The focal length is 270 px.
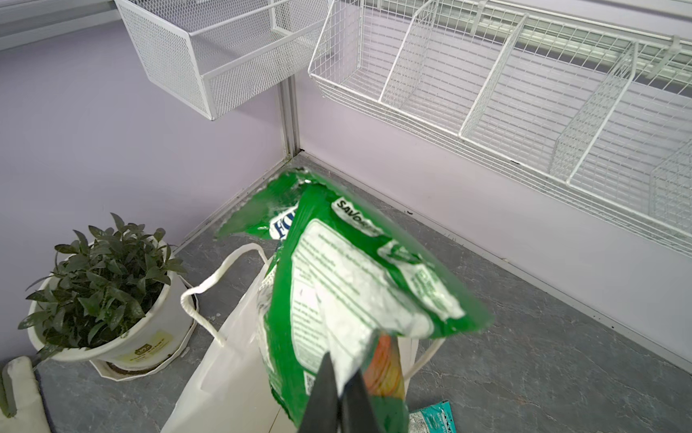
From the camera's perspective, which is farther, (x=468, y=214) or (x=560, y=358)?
(x=468, y=214)

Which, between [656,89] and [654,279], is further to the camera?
[654,279]

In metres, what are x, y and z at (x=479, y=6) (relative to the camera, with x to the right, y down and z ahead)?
(0.168, -0.249, 0.345)

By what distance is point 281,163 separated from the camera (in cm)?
77.2

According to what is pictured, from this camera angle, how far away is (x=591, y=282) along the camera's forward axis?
524 millimetres

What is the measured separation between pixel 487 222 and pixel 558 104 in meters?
0.244

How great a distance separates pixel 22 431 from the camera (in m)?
0.366

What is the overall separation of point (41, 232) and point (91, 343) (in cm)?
20.6

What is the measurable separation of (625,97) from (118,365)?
30.37 inches

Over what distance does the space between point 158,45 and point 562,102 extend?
53.7 cm

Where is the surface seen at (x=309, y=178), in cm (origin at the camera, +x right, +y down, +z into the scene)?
(-1.4, -1.4, 10.7)

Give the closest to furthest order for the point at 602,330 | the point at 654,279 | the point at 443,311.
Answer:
1. the point at 443,311
2. the point at 654,279
3. the point at 602,330

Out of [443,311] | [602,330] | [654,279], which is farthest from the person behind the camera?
[602,330]

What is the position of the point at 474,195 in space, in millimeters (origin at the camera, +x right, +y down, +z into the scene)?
(259, -40, 555)

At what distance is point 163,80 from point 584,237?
709 millimetres

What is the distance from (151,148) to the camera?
0.467 meters

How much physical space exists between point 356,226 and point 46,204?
52.6 cm

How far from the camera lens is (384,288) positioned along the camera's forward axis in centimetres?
7.8

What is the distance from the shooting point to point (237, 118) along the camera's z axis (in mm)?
594

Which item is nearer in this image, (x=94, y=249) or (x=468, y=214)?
(x=94, y=249)

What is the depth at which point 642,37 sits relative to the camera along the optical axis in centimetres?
29.6

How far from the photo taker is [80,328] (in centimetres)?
31.8

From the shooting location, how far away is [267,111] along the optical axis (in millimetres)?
655
